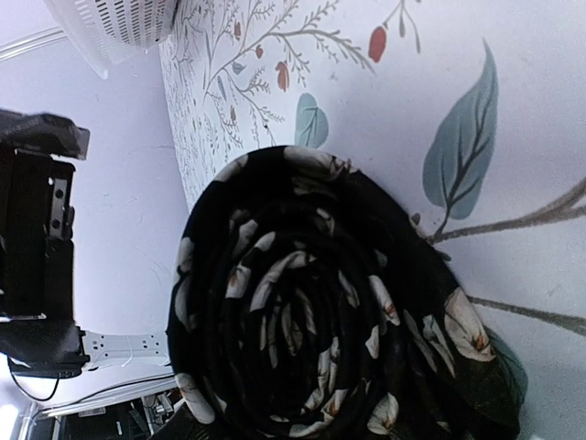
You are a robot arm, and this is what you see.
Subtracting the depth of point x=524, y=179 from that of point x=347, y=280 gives 32 millimetres.
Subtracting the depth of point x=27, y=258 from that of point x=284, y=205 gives -65 millimetres.
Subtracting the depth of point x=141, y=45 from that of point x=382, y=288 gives -262 millimetres.
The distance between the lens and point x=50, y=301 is 150 millimetres.
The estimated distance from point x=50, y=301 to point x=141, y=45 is 331 millimetres.
